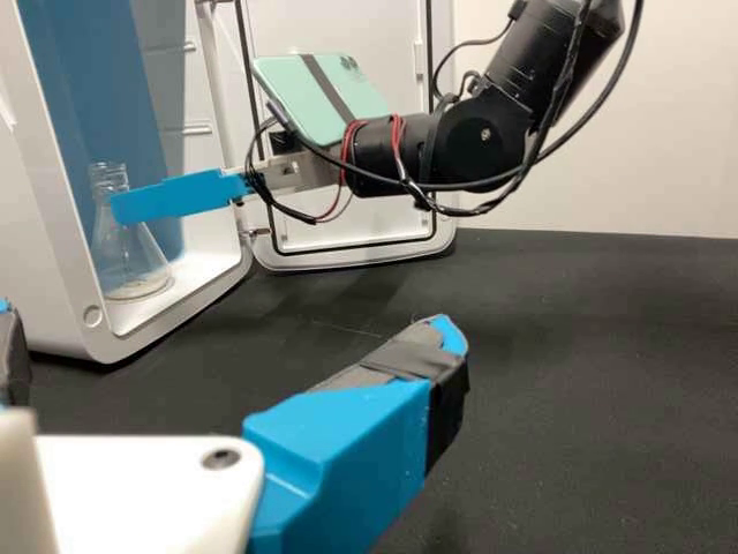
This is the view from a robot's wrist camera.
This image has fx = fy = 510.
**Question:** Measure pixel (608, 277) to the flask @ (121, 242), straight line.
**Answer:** 53.3 centimeters

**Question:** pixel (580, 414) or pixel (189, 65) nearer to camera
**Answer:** Pixel (580, 414)

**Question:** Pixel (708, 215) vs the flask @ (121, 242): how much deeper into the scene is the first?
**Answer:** 12.3 centimeters

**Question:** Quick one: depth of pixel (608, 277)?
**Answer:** 58.2 centimeters

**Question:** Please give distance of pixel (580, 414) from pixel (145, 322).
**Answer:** 39.2 centimeters

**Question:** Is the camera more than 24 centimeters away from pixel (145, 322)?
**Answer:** Yes

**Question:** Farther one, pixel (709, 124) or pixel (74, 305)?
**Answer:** Pixel (709, 124)

